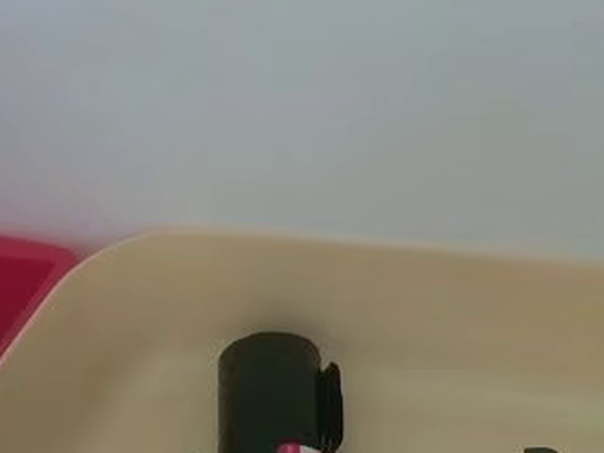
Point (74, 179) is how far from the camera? around 378 mm
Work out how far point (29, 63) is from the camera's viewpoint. around 343 mm
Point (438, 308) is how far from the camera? around 341 mm
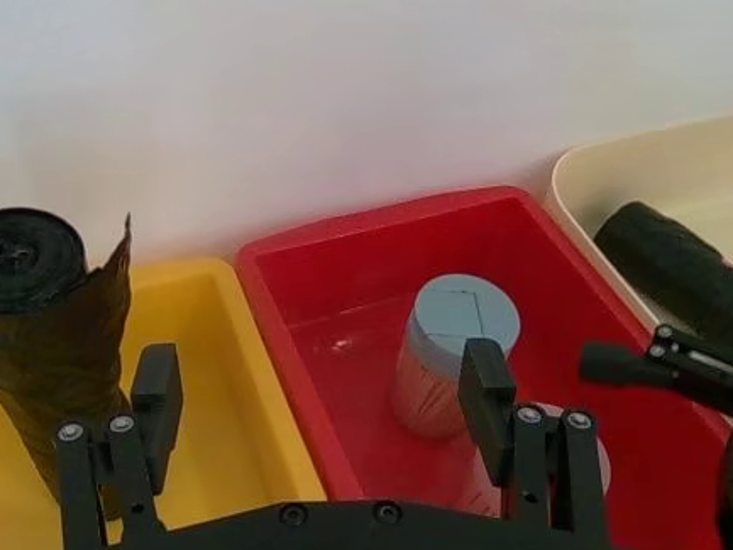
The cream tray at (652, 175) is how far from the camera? around 492 mm
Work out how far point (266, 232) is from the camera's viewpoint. around 371 mm
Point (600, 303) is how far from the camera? around 368 mm
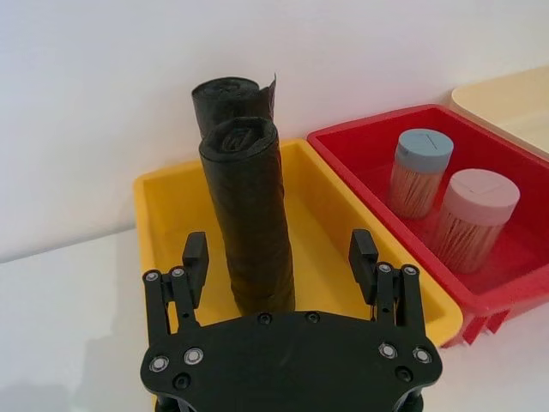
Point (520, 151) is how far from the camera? around 338 mm
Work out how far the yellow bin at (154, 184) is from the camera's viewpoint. around 351 mm
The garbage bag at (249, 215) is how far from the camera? around 215 mm
